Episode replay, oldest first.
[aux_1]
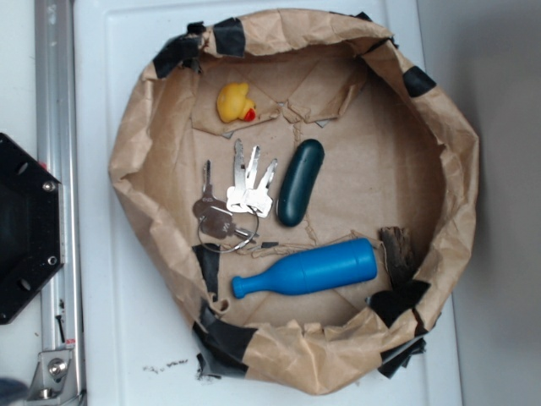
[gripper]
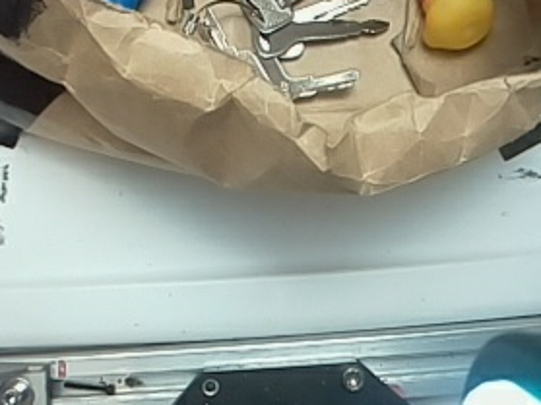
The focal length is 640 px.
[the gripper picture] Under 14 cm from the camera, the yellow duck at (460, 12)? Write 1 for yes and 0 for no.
0
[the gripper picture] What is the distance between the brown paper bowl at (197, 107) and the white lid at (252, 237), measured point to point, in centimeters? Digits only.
12.1
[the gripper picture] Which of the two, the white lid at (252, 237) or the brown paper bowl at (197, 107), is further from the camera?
white lid
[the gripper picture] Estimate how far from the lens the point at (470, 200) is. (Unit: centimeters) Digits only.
30.3
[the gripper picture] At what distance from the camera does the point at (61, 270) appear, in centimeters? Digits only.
28.2
